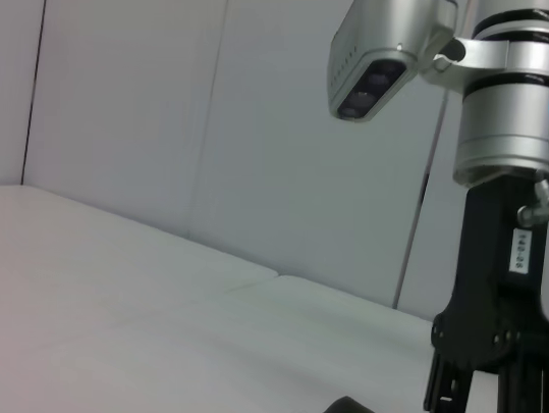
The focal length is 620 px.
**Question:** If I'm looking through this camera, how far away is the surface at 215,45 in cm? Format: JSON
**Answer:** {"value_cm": 99.1}

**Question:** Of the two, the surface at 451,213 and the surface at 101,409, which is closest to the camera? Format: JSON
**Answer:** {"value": "surface at 101,409"}

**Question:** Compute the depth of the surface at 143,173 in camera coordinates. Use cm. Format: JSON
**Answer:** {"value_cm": 106.7}

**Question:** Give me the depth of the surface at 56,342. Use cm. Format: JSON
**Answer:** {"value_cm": 55.9}

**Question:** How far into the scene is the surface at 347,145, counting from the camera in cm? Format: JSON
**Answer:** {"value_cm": 90.0}

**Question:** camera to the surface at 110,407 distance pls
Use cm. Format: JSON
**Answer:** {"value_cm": 46.8}

